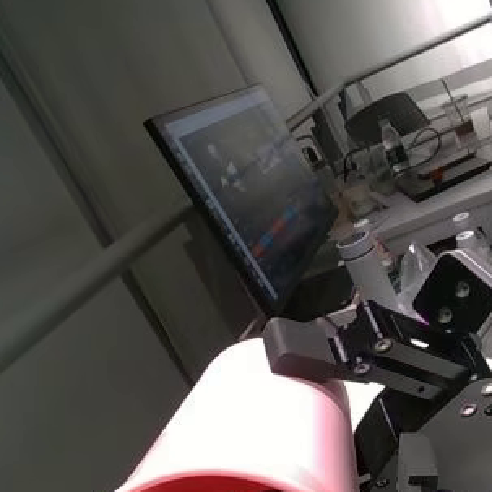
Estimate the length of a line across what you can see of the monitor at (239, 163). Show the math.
Actual size ≈ 35.8 cm
Edges: (202, 103), (304, 268)
Apparent size = √((304 - 202)² + (268 - 103)²) = 194 px
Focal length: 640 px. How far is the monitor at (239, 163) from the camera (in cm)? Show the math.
Depth = focal length · actual size / apparent size = 640 · 35.8 / 194 = 118.1 cm
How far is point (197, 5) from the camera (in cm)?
241.3
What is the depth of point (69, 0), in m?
1.588
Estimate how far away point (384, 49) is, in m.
3.067
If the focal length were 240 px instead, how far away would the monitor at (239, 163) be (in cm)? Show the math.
Depth = focal length · actual size / apparent size = 240 · 35.8 / 194 = 44.3 cm
